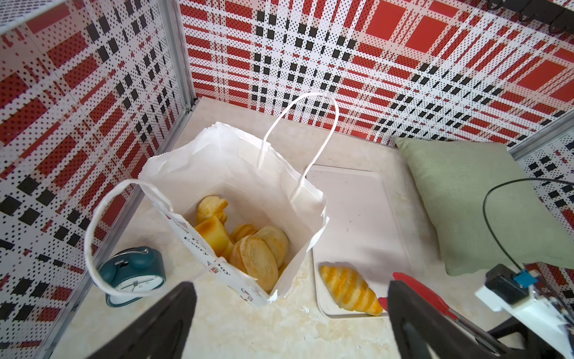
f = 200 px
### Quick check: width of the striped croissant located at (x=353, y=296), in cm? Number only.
7.6

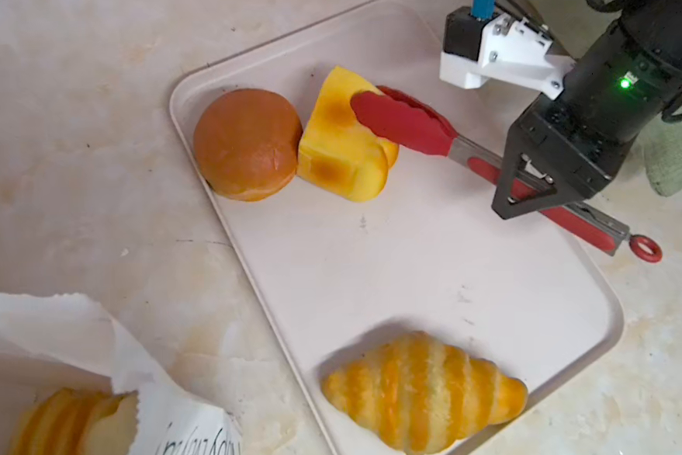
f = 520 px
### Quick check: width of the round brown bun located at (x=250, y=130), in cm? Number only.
8.6

